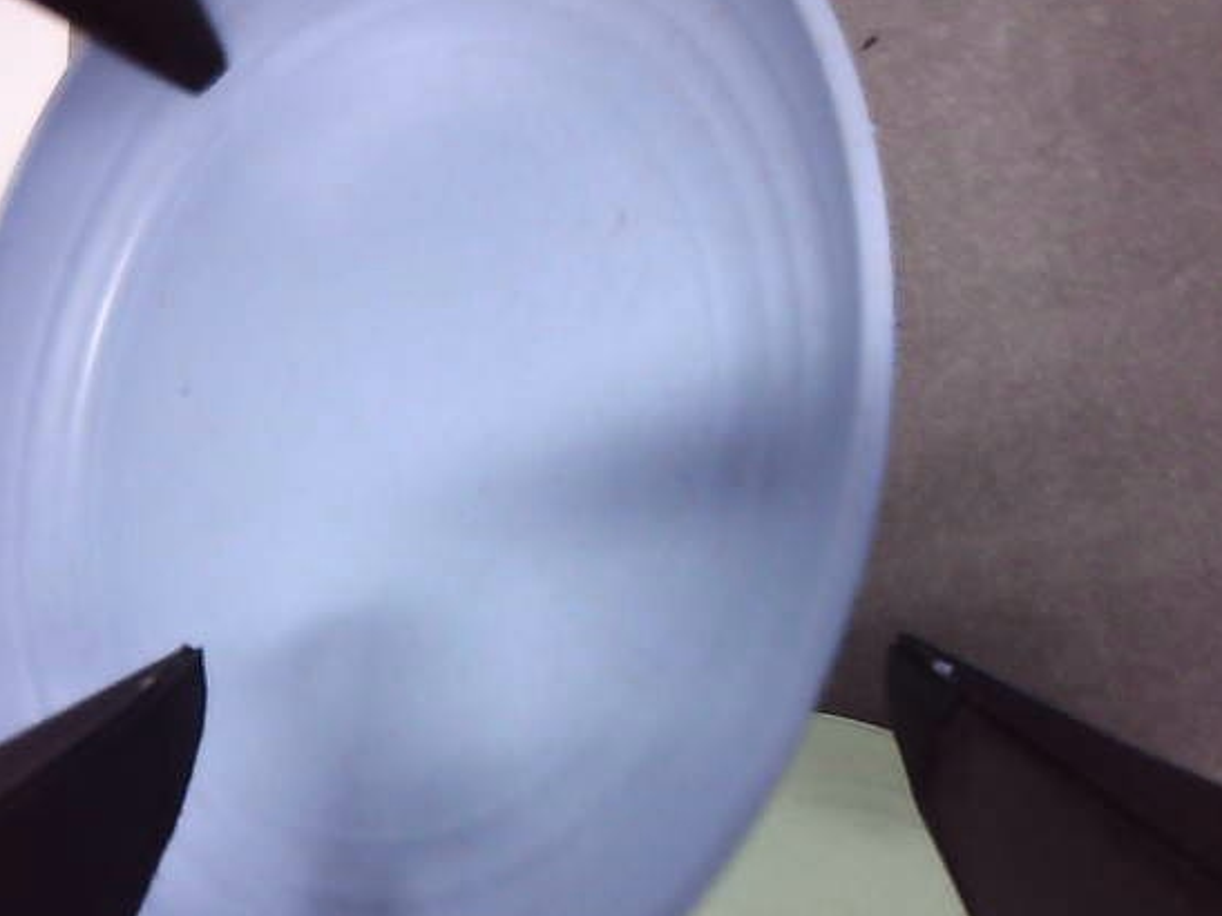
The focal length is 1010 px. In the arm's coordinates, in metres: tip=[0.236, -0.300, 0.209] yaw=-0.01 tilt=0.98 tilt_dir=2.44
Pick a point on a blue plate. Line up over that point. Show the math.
Blue plate: pixel (445, 380)
Where the gripper would land: (746, 673)
Offset right in the picture: about -0.053 m
Offset up in the picture: about 0.055 m
Picture right, in the arm's axes = (cos(yaw), sin(yaw)) = (cos(-0.01), sin(-0.01)) = (1.000, -0.010)
Picture up, in the arm's axes = (-sin(yaw), cos(yaw)) = (0.010, 1.000)
Move = offset right * picture right + offset up * picture up = -0.053 * (1.000, -0.010) + 0.055 * (0.010, 1.000) = (-0.052, 0.056) m
New position = tip + move = (0.236, -0.300) + (-0.052, 0.056) = (0.184, -0.244) m
Length of the move = sqrt((-0.052)^2 + 0.056^2) = 0.076 m
Lined up before the move (within 0.02 m)? 0.076 >= 0.02, so no
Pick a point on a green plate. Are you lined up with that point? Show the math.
Green plate: pixel (823, 897)
Where the gripper would land: (746, 673)
Offset right in the picture: about -0.093 m (as if seen from straight overhead; perspective puts the point's pixel right of the landing spot)
Offset up in the picture: about -0.067 m
Picture right, in the arm's axes = (cos(yaw), sin(yaw)) = (cos(-0.01), sin(-0.01)) = (1.000, -0.010)
Picture up, in the arm's axes = (-sin(yaw), cos(yaw)) = (0.010, 1.000)
Move = offset right * picture right + offset up * picture up = -0.093 * (1.000, -0.010) + (-0.067) * (0.010, 1.000) = (-0.094, -0.066) m
New position = tip + move = (0.236, -0.300) + (-0.094, -0.066) = (0.142, -0.366) m
Length of the move = sqrt((-0.094)^2 + (-0.066)^2) = 0.115 m
Lined up (within 0.02 m)? 0.115 >= 0.02, so no
